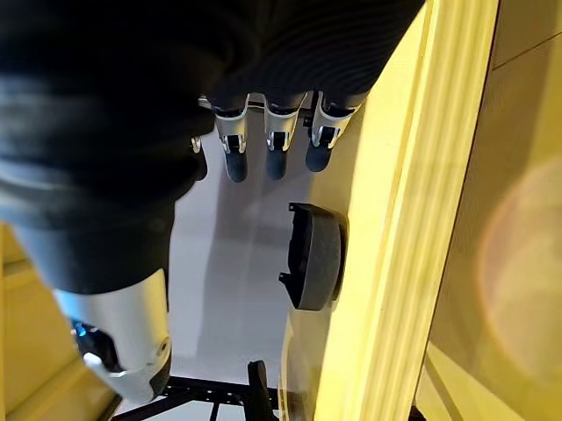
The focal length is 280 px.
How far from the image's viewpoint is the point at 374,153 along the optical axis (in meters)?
0.203

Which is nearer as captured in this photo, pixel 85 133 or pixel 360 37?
pixel 85 133

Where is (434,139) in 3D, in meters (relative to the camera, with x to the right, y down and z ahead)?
(0.095, -0.048, 0.159)

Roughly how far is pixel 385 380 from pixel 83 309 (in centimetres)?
18.5

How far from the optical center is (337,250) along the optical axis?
0.796 ft

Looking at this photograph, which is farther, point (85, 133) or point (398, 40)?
point (398, 40)

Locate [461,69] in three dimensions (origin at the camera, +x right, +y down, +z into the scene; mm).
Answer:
(106, -84, 152)

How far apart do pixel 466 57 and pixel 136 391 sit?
0.698ft

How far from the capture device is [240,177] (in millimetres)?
193

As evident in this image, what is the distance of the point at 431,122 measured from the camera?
158 mm

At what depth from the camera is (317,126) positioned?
0.147m

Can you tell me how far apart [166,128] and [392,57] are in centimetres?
19.4

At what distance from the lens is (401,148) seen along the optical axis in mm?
163

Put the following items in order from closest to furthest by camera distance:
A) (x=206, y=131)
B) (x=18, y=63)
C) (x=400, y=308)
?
(x=18, y=63) → (x=206, y=131) → (x=400, y=308)

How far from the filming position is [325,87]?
0.086 meters

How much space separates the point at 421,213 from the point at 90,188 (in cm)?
16.8

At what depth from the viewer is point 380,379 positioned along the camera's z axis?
0.181 m

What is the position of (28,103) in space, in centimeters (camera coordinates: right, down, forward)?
(-3.8, -1.9, 4.4)

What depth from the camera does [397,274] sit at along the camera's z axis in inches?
6.75

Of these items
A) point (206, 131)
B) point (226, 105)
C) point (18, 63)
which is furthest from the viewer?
point (226, 105)

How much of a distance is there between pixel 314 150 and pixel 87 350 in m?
0.138

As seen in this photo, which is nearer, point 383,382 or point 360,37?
point 360,37

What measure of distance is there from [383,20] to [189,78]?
0.158 feet
